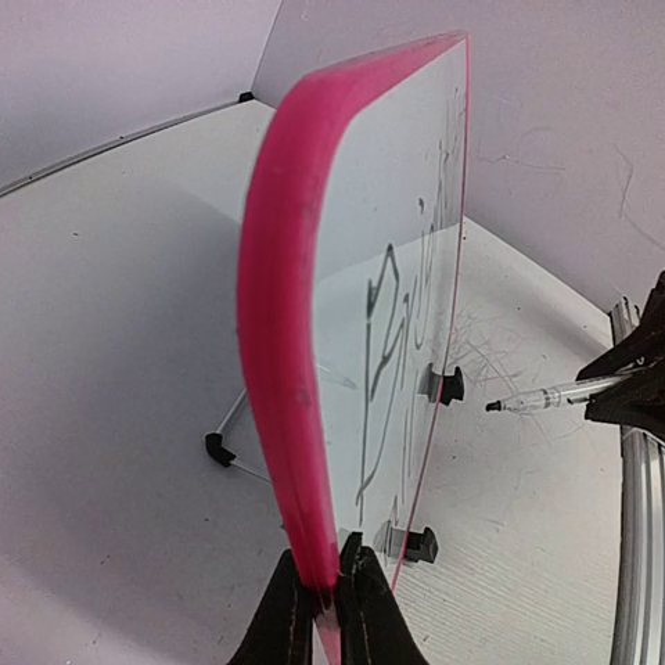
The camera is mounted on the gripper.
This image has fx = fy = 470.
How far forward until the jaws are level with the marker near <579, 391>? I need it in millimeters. 97 mm
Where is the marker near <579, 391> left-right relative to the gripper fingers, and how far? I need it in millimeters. right by 110 mm
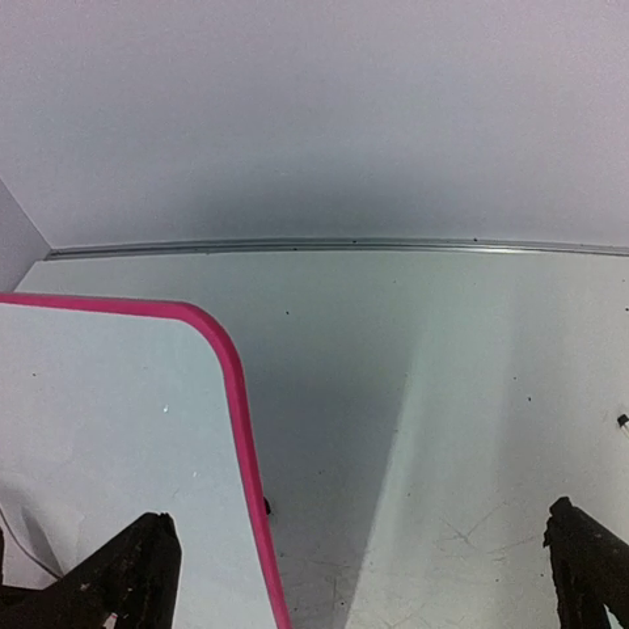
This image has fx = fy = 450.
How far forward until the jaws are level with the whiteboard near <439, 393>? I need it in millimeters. 259 mm
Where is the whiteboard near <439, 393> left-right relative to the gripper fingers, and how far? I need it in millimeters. right by 70 mm
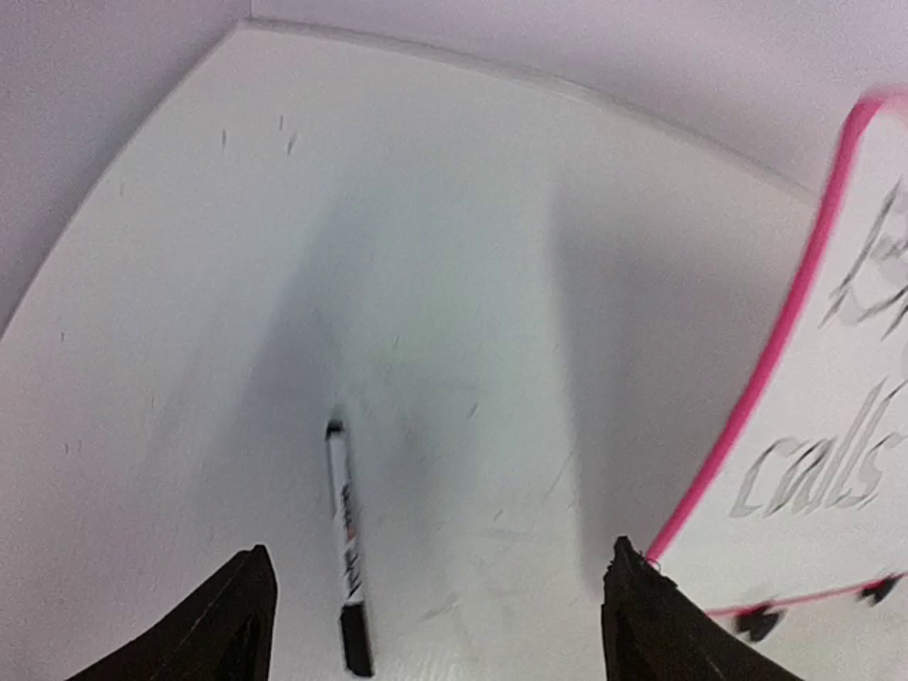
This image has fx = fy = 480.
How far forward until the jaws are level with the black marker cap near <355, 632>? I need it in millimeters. 74 mm
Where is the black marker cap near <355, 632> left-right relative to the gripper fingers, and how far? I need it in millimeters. left by 49 mm
